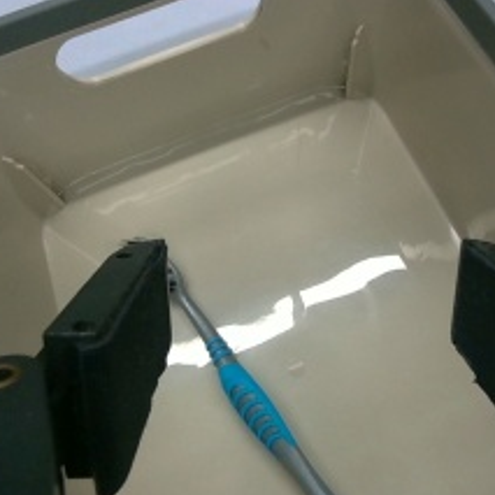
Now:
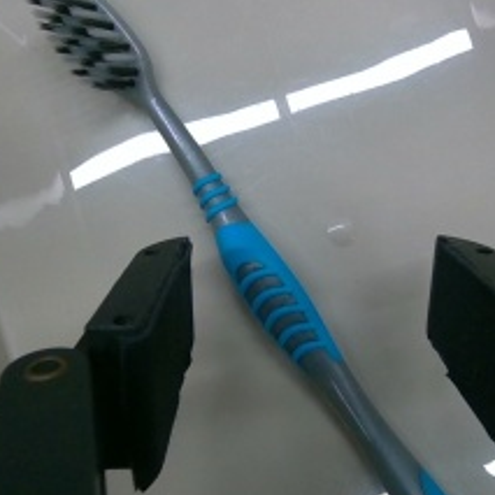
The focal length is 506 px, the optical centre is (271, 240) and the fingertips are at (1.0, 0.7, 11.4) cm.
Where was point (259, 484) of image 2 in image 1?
out of view
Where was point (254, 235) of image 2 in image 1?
[240, 370]
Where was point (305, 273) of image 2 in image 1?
[275, 394]
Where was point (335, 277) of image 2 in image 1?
[295, 396]
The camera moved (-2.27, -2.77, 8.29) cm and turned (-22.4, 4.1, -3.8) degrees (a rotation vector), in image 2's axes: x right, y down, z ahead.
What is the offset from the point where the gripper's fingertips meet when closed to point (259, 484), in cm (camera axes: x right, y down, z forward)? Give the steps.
Same point in image 1: out of view, so can't triangulate
Estimated depth ≈ 12.4 cm
Right of the camera = (x − centre x) × depth ÷ focal length = (259 − 271) × 12.4 ÷ 506 = -0.3 cm
Down from the camera = (y − centre y) × depth ÷ focal length = (484 − 240) × 12.4 ÷ 506 = 6.0 cm
From the fingertips = (right, down, depth) − fingertips = (-0.3, 6.0, 12.4) − (1.0, 0.7, 11.4) = (-1.3, 5.3, 1.0) cm
Between the fingers? no
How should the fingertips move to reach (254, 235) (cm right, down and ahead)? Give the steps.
Same point in image 1: (240, 370)
Lens distortion: small
With the camera's turn undone = (240, 370) rotated by (22.4, -4.1, 3.8) degrees = (202, 166)
Shift in y = 166 − 235 = -69 px
Pixels from centre = 166 − 240 = -74 px
Depth = (focal length × move down − pixels from centre × move ahead) ÷ shift = (506 × (-2.77) − (-74) × 8.29) ÷ (-69) = (-1401.62 − (-613.46)) ÷ (-69) = -788.16 ÷ (-69) = 11.4 cm
Right of the camera = (x − centre x) × depth ÷ focal length = (254 − 271) × 11.4 ÷ 506 = -0.4 cm
Down from the camera = (y − centre y) × depth ÷ focal length = (235 − 240) × 11.4 ÷ 506 = -0.1 cm
From the fingertips = (right, down, depth) − fingertips = (-0.4, -0.1, 11.4) − (1.0, 0.7, 11.4) = (-1.4, -0.8, 0.0) cm
Between the fingers? yes
